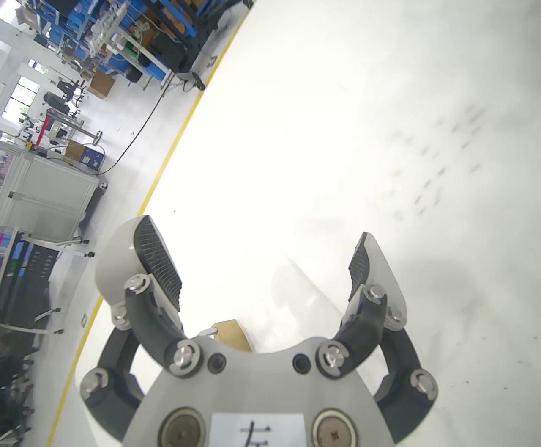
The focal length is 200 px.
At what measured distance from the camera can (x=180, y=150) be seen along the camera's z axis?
1.260ft

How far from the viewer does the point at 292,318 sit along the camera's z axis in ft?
0.649

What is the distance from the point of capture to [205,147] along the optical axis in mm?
345

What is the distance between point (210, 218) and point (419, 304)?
0.253 metres

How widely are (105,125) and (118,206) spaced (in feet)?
8.314

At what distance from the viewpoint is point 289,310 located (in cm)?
20.1

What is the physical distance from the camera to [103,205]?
254.9 cm

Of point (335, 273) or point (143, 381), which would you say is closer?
point (335, 273)

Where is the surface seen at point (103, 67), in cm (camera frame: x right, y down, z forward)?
(-384.8, -373.9, 449.1)

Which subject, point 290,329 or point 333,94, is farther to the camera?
point 333,94

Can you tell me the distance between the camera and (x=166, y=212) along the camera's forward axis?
0.353m

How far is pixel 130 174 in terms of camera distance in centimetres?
235.6

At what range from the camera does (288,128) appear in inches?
10.37

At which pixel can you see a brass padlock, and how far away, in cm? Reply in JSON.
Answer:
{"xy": [231, 334], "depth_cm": 20.3}

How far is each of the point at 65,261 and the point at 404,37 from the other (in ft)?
13.119

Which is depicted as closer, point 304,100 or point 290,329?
point 290,329

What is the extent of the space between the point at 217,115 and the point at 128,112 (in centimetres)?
380.1

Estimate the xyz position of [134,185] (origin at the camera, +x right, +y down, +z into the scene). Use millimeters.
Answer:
(-1436, -428, 2214)
